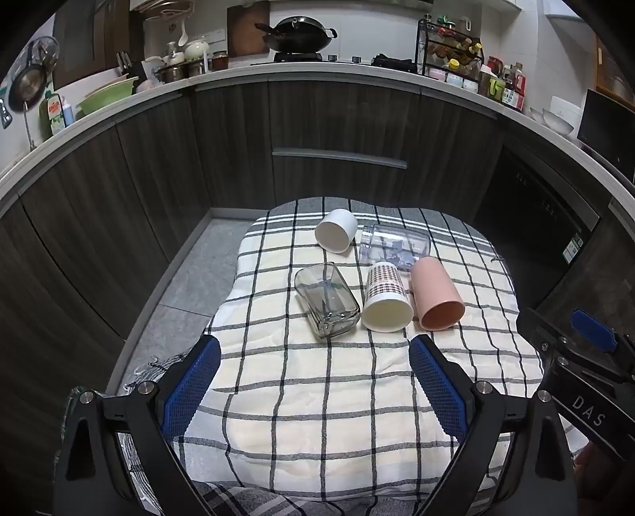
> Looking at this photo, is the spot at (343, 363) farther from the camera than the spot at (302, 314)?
no
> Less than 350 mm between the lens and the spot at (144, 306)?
no
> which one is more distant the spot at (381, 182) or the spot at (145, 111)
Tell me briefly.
The spot at (381, 182) is the more distant one.
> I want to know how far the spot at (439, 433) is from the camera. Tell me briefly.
234 mm, roughly.
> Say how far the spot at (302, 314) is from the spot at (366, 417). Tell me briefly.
Just about 176 mm.
